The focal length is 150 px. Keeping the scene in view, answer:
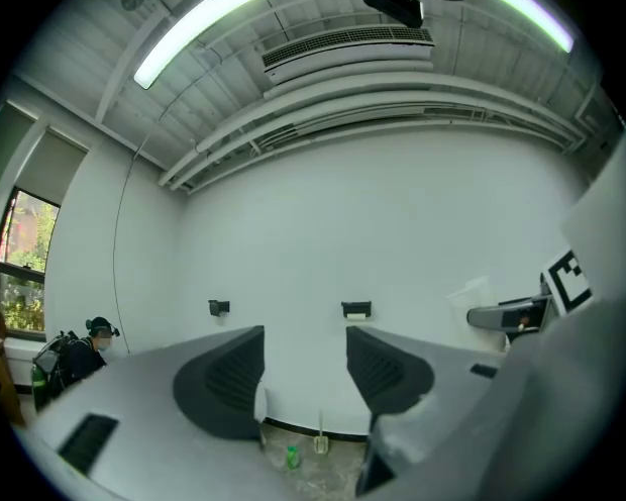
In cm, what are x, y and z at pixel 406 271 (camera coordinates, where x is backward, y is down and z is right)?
(-86.4, 12.9, 58.6)

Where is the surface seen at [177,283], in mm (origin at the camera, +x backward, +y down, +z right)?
(-1512, 407, -1705)

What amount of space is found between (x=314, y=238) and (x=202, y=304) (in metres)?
1.316

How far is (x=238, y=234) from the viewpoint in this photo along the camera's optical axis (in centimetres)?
133.3

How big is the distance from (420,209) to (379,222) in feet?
1.046

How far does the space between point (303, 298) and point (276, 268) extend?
0.313 m

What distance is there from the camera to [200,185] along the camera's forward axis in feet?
5.442

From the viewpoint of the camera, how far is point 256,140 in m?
1.325

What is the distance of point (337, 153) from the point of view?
1.230 metres

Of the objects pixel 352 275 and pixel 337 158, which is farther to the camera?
pixel 337 158

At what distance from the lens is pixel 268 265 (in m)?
1.163

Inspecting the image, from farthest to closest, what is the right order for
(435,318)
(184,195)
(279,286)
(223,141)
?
(184,195) > (223,141) > (279,286) > (435,318)

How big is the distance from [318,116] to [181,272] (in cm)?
227.7

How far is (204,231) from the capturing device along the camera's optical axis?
1.523 meters

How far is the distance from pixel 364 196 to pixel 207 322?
1809 mm

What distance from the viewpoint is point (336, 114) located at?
1.091 m

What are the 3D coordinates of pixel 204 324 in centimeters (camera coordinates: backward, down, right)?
(-124.0, 74.1, -108.6)

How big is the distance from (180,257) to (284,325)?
1.678 meters

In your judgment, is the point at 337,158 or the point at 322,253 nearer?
the point at 322,253

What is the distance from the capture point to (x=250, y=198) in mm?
1401

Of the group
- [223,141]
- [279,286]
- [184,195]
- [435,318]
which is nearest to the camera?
[435,318]

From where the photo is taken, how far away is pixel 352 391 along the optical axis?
76.7cm
